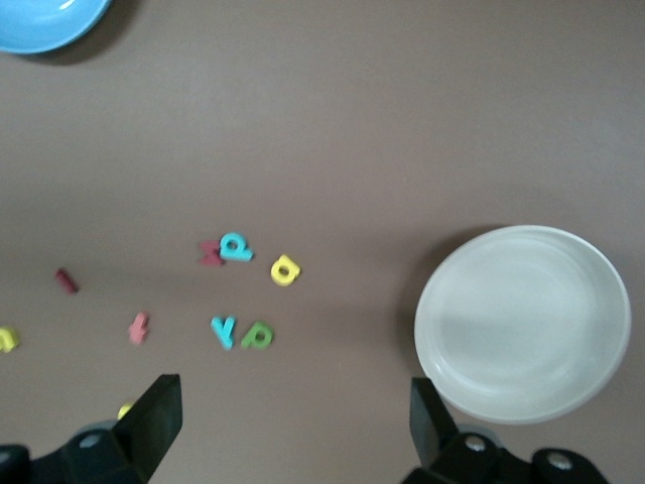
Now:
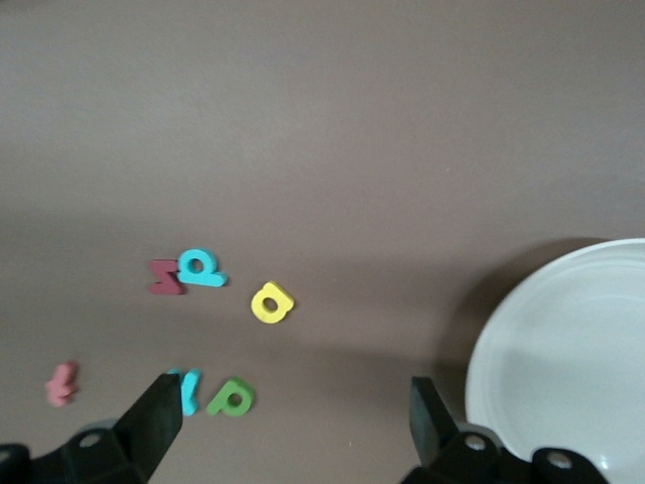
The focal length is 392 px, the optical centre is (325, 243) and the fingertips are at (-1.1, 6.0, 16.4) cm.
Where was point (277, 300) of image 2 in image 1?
[289, 268]
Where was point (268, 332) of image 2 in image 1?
[282, 290]
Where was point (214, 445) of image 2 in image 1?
[246, 367]
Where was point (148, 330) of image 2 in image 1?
[198, 289]
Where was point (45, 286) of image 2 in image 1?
[126, 259]
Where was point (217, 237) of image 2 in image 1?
[246, 224]
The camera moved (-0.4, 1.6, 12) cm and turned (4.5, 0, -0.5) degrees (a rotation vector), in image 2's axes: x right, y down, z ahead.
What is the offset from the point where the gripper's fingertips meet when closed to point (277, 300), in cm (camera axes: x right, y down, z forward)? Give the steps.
Match in image 1: (289, 268)
Lens distortion: small
With the camera's turn undone = (289, 268) rotated by (-4.5, 0, 0.5) degrees = (288, 299)
Shift in x = 288 - 277 = 11 px
Pixels from centre = 288 - 325 = -37 px
Depth = (focal length * move right - pixels from centre * move ahead) / shift = (392 * (-0.4) - (-37) * 12) / 11 = (-156.8 - (-444)) / 11 = 287.2 / 11 = 26.1 cm
Right of the camera = (x - centre x) * depth / focal length = (277 - 325) * 26.1 / 392 = -3.2 cm
Down from the camera = (y - centre y) * depth / focal length = (300 - 243) * 26.1 / 392 = 3.8 cm
From the fingertips = (right, down, depth) - fingertips = (-3.2, 3.8, 26.1) - (-1.1, 6.0, 16.4) = (-2.1, -2.2, 9.7) cm
Would closing now pinch that exact spot? no
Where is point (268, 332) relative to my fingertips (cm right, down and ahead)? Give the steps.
Match in image 1: (282, 290)
Lens distortion: small
With the camera's turn undone = (282, 290) rotated by (-4.5, 0, 0.5) degrees = (281, 321)
Shift in x = 281 - 268 = 13 px
Pixels from centre = 281 - 325 = -44 px
Depth = (focal length * move right - pixels from centre * move ahead) / shift = (392 * (-0.4) - (-44) * 12) / 13 = (-156.8 - (-528)) / 13 = 371.2 / 13 = 28.6 cm
Right of the camera = (x - centre x) * depth / focal length = (268 - 325) * 28.6 / 392 = -4.2 cm
Down from the camera = (y - centre y) * depth / focal length = (332 - 243) * 28.6 / 392 = 6.5 cm
From the fingertips = (right, down, depth) - fingertips = (-4.2, 6.5, 28.6) - (-1.1, 6.0, 16.4) = (-3.1, 0.5, 12.2) cm
Would closing now pinch that exact spot? no
